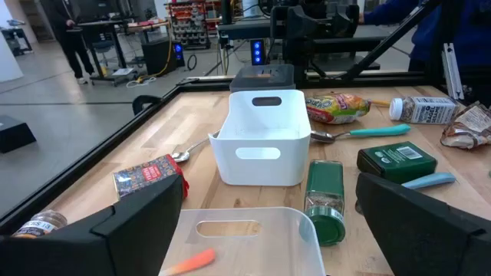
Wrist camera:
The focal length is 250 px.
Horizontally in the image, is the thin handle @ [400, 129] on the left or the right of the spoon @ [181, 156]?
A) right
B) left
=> A) right
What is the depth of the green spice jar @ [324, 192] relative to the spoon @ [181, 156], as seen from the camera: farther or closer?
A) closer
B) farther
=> A) closer
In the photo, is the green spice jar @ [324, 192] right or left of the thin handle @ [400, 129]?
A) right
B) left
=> B) left
